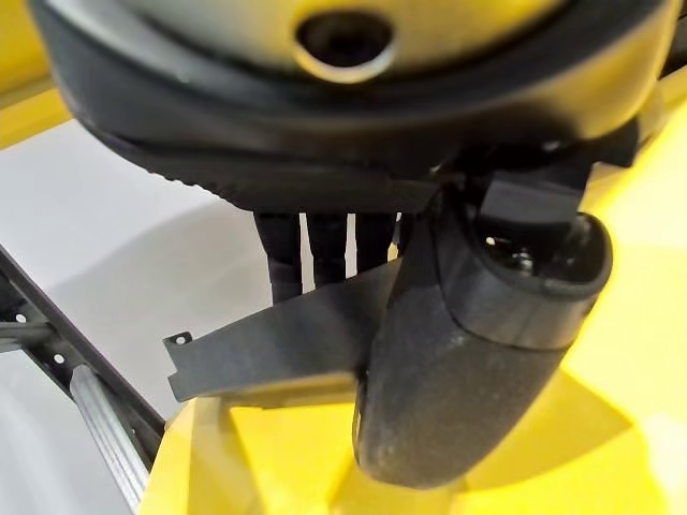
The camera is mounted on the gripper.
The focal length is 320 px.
camera-nearest of the point at (195, 490) and the point at (386, 408) ... The point at (386, 408)
the point at (383, 408) z-depth ... 3.3 inches
the point at (321, 184) depth ... 2.7 inches
depth of the point at (648, 105) ... 2.9 inches
the point at (561, 278) camera distance ... 2.4 inches
